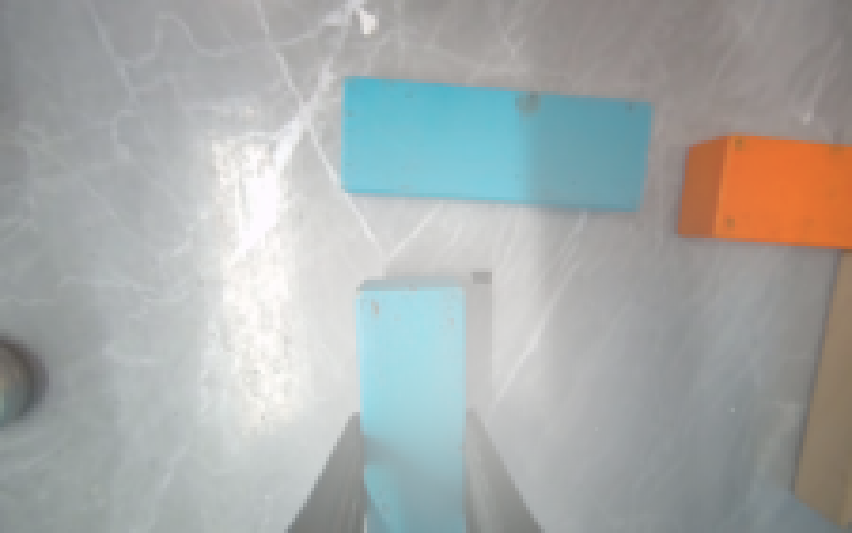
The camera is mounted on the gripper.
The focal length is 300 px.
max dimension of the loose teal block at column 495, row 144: 0.088 m
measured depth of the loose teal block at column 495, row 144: 0.085 m
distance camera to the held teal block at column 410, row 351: 0.080 m
